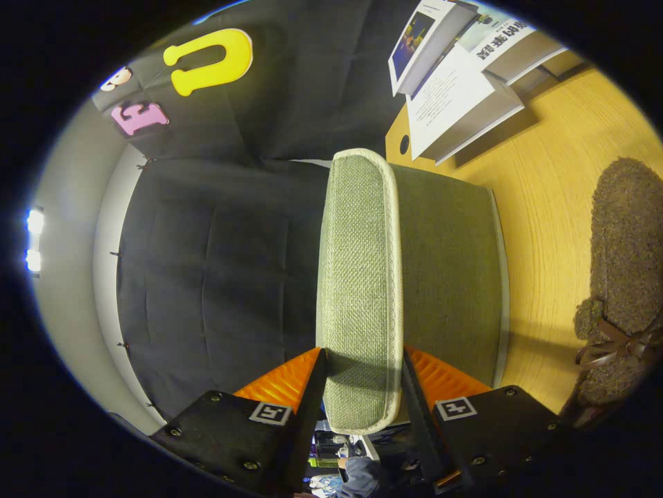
Which one's nearer, the spot at (449, 219) or the spot at (262, 218)?
That would be the spot at (449, 219).

Which one's nearer, the spot at (503, 246) or the spot at (235, 117)?
That would be the spot at (503, 246).

Which one's nearer, the spot at (510, 229) or the spot at (302, 251)?
That would be the spot at (510, 229).

